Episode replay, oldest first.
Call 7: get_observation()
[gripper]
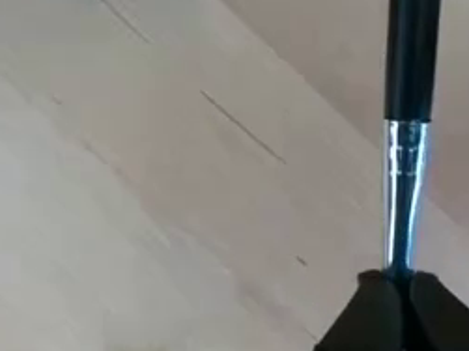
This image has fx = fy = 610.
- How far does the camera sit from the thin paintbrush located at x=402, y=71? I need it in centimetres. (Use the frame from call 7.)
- ~10.2 centimetres
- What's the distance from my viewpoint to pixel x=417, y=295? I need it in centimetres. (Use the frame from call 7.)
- ~9.0 centimetres
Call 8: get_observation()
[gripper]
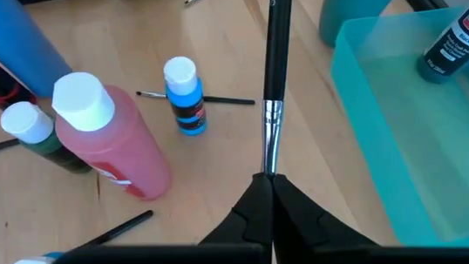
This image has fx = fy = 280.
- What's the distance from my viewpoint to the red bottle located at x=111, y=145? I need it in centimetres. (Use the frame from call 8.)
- ~17.2 centimetres
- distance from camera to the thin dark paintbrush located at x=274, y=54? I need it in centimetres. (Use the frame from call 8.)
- ~10.3 centimetres
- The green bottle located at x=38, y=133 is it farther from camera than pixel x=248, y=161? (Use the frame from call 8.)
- nope
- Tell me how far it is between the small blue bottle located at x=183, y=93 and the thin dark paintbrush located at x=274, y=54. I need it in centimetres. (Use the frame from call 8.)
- ~15.8 centimetres
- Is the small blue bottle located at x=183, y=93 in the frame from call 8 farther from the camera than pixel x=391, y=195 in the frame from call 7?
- yep
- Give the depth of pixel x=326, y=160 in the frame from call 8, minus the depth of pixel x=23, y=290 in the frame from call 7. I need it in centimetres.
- 14.7 centimetres
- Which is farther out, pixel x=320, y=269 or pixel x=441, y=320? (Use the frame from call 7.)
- pixel x=320, y=269
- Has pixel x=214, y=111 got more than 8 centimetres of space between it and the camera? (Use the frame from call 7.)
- yep
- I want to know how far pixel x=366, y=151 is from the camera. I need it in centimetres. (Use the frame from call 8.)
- ~30.7 centimetres
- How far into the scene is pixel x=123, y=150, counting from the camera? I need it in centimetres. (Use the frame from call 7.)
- ~15.1 centimetres
